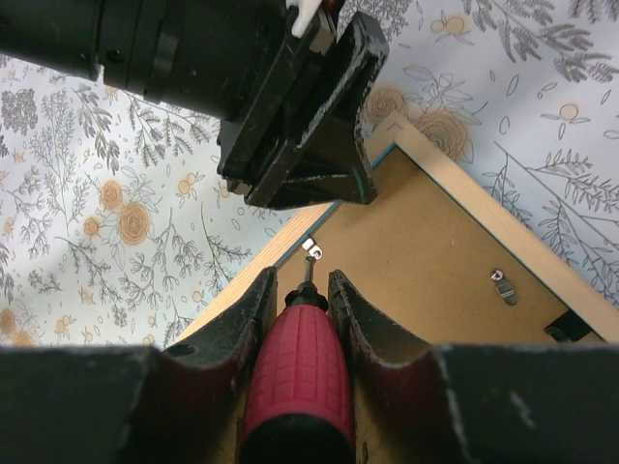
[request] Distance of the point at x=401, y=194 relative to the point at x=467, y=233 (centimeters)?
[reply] 4.6 cm.
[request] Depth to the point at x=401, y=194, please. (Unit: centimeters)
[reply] 24.3 cm.
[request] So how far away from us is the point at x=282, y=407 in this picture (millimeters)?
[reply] 77 mm.
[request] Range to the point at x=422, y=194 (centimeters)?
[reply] 23.8 cm.
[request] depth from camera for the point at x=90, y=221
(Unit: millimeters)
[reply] 367 mm.
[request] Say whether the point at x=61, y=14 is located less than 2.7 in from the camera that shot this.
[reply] No.
